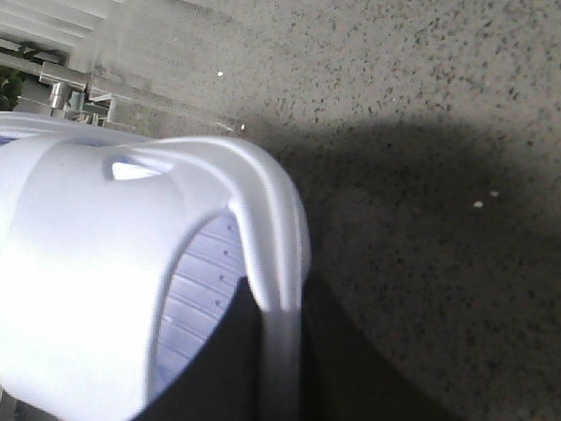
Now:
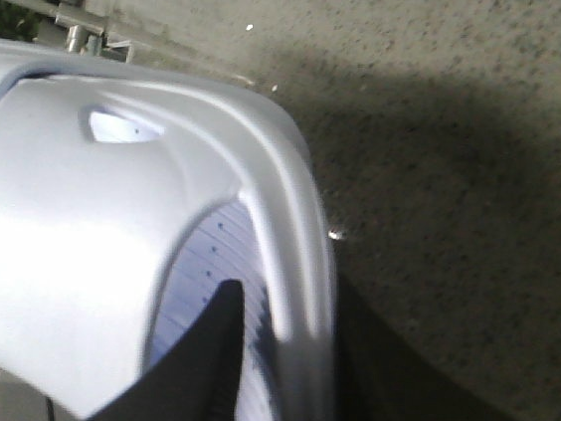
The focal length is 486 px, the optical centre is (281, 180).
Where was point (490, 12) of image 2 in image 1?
[413, 48]
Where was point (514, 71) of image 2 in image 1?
[432, 95]
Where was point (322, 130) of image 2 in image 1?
[283, 160]
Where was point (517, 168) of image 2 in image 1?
[438, 178]
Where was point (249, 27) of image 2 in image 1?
[219, 74]
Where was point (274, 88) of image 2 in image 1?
[242, 126]
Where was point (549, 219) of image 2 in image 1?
[464, 218]
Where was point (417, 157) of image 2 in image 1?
[360, 176]
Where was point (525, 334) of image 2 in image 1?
[450, 321]
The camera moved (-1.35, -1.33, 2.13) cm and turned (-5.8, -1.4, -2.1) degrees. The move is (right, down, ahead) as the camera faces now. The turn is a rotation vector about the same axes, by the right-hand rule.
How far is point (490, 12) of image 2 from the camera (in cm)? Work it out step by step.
In image 1: (413, 48)
Lens distortion: small
With the camera's turn undone = (413, 48) rotated by (5.8, 1.4, 2.1) degrees = (436, -2)
Shift in x = 436 - 490 = -54 px
Pixels from centre = 436 - 281 = 155 px
Depth = (focal length * move right - pixels from centre * move ahead) / shift = (486 * (-1.35) - 155 * 2.13) / (-54) = (-656.1 - 330.15) / (-54) = -986.25 / (-54) = 18.3 cm
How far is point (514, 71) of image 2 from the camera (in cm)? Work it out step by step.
In image 1: (432, 95)
Lens distortion: small
With the camera's turn undone = (432, 95) rotated by (5.8, 1.4, 2.1) degrees = (453, 48)
Shift in x = 453 - 514 = -61 px
Pixels from centre = 453 - 281 = 172 px
Depth = (focal length * move right - pixels from centre * move ahead) / shift = (486 * (-1.35) - 172 * 2.13) / (-61) = (-656.1 - 366.36) / (-61) = -1022.46 / (-61) = 16.8 cm
